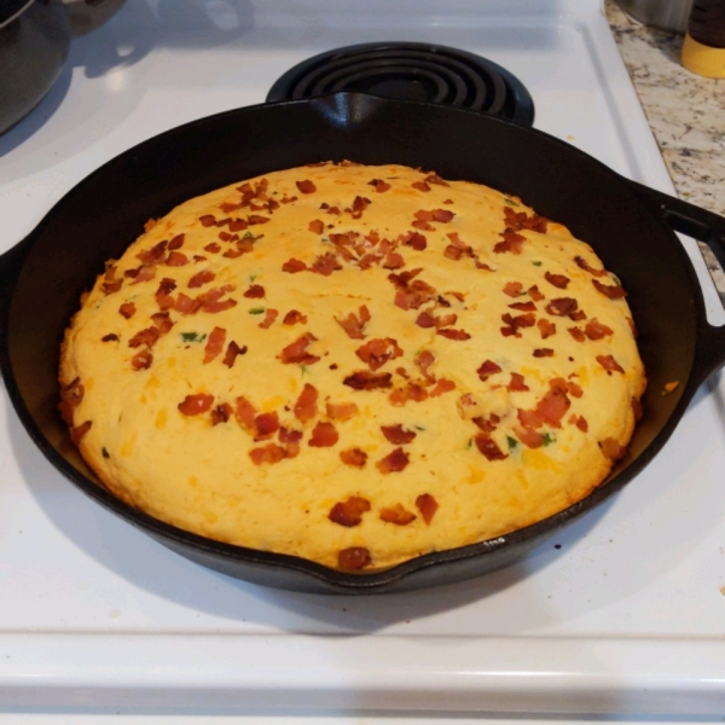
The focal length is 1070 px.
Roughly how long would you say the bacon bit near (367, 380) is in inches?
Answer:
0.9
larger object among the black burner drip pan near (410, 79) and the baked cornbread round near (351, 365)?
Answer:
baked cornbread round
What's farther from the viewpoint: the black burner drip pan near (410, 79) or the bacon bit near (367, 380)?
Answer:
black burner drip pan
